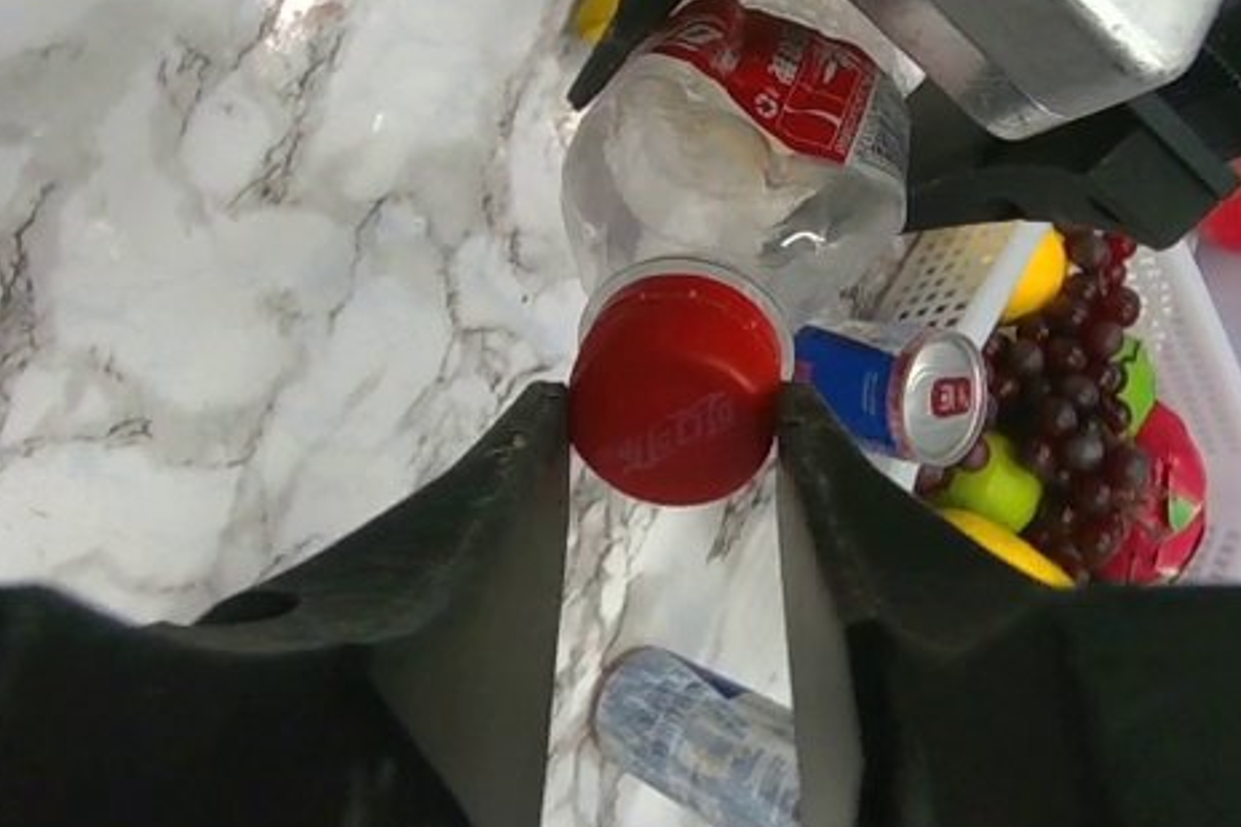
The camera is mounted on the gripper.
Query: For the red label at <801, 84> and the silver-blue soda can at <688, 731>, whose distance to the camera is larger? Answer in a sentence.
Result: It's the silver-blue soda can.
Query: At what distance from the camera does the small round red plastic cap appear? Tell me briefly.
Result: About 0.140 m.
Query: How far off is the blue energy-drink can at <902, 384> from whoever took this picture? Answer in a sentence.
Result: The depth is 0.384 m.
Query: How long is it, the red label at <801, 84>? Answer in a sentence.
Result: It's about 0.040 m long.
